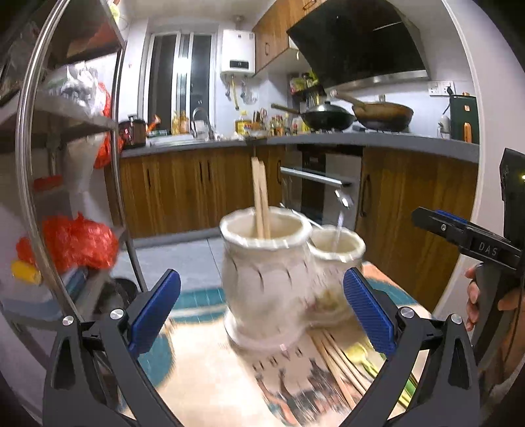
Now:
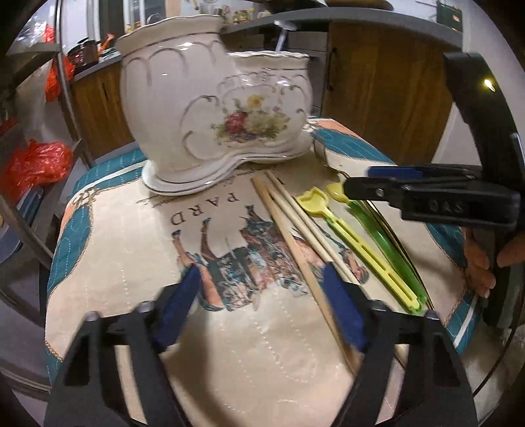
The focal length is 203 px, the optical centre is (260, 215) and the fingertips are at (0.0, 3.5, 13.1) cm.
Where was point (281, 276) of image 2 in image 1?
[335, 405]
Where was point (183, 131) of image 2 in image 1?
[279, 319]
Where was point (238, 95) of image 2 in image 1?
[316, 290]
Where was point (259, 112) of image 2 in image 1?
[327, 299]
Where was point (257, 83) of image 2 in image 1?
[330, 280]
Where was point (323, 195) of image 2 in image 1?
[363, 350]
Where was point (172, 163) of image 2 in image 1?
[262, 332]
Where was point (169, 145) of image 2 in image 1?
[266, 325]
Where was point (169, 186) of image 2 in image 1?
[252, 342]
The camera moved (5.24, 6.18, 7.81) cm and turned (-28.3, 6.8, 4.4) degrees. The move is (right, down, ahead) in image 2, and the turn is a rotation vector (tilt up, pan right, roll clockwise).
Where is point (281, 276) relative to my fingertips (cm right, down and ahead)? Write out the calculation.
In image 1: (335, 405)
Lens distortion: too large to triangulate
Depth ~ 12.6 cm
Right of the camera = (x - centre x) * depth / focal length = (281 - 260) * 12.6 / 203 = 1.3 cm
Down from the camera = (y - centre y) * depth / focal length = (276 - 215) * 12.6 / 203 = 3.8 cm
From the fingertips = (right, down, depth) - fingertips = (1.3, 3.8, 12.6) - (0.0, 3.5, 13.1) = (1.3, 0.3, -0.5) cm
Between the fingers? yes
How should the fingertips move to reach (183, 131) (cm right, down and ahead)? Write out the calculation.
In image 1: (279, 319)
Lens distortion: too large to triangulate
Depth ~ 12.2 cm
Right of the camera ~ -5.2 cm
Down from the camera ~ -5.7 cm
From the fingertips = (right, down, depth) - fingertips = (-5.2, -5.7, 12.2) - (0.0, 3.5, 13.1) = (-5.2, -9.2, -0.9) cm
Between the fingers? no
